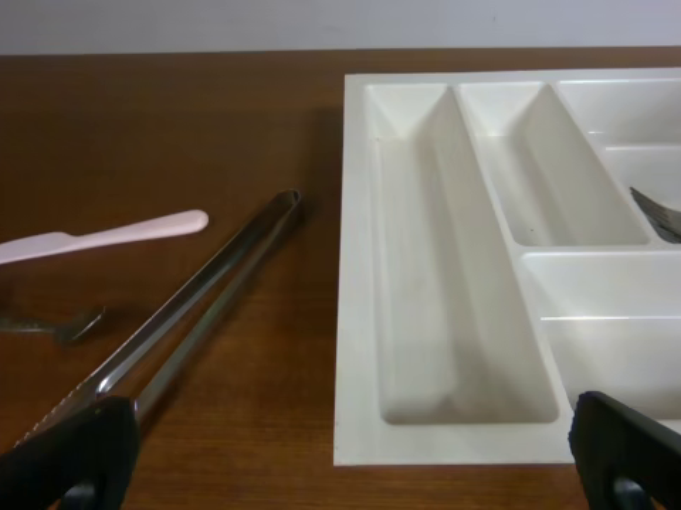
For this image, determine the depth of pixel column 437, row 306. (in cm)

Estimated at 28.4 cm.

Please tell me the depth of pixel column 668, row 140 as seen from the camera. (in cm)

Somewhere near 39.9 cm.

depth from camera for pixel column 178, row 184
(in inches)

It's about 15.1 in away.

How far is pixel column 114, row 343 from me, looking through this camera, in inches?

Somewhere near 10.8 in.

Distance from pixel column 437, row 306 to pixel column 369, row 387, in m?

Close to 0.103 m.

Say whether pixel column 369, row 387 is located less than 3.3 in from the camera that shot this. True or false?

false

